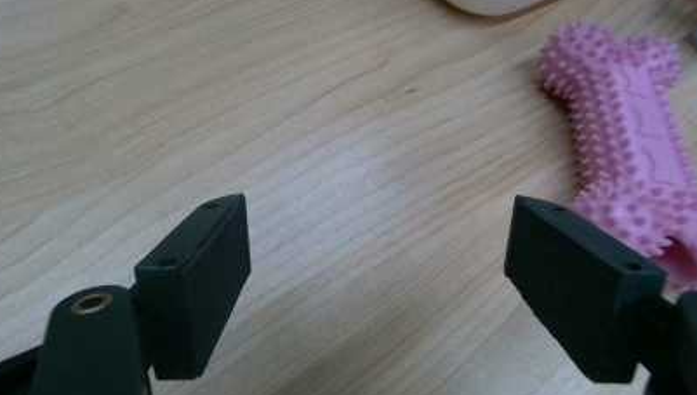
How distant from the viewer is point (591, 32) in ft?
0.532

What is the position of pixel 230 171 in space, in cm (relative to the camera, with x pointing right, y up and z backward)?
(-4.6, 1.0, -14.6)

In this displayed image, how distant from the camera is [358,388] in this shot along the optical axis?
116 mm

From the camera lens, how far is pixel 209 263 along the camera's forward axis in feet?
0.246

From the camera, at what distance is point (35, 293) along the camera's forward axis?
11.8cm

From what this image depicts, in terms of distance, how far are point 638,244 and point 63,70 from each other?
228 millimetres

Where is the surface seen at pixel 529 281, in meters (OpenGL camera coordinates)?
(0.042, -0.020, -0.089)

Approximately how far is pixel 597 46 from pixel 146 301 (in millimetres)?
188

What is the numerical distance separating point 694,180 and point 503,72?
92 millimetres

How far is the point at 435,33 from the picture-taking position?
0.197 meters

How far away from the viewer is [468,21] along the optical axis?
0.674 feet

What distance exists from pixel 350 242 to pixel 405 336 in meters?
0.037

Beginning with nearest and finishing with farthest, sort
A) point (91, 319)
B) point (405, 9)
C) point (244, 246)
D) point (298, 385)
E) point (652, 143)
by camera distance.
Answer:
point (91, 319) < point (244, 246) < point (298, 385) < point (652, 143) < point (405, 9)

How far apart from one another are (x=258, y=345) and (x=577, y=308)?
9.0 centimetres

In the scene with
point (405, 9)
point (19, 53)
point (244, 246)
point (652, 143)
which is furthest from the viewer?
point (405, 9)

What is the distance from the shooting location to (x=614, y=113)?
14.5 centimetres

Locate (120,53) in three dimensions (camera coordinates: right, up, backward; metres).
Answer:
(-0.103, 0.065, -0.167)

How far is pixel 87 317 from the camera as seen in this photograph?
2.36 inches

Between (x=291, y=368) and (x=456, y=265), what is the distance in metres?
0.067

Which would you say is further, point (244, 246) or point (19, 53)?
point (19, 53)

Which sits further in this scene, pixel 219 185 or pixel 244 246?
pixel 219 185

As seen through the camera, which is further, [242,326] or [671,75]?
[671,75]

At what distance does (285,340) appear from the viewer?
0.120 metres
